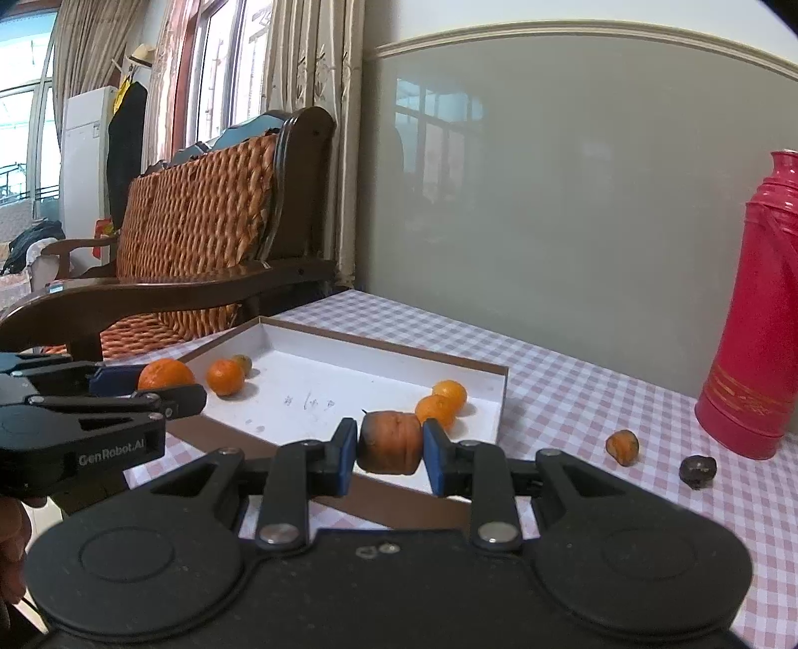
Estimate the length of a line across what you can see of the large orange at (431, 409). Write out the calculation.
True span ≈ 3.6 cm
Opposite edges: (416, 405), (454, 416)
Apparent span = sqrt((454 - 416)^2 + (416 - 405)^2) = 40 px
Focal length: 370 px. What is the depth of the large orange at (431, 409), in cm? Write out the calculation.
Depth = focal length * true span / apparent span = 370 * 3.6 / 40 = 33.3 cm
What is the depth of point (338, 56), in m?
0.63
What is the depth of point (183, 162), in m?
1.08
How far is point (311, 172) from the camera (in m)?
0.70
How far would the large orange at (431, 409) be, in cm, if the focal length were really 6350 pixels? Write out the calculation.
Depth = focal length * true span / apparent span = 6350 * 3.6 / 40 = 571.5 cm
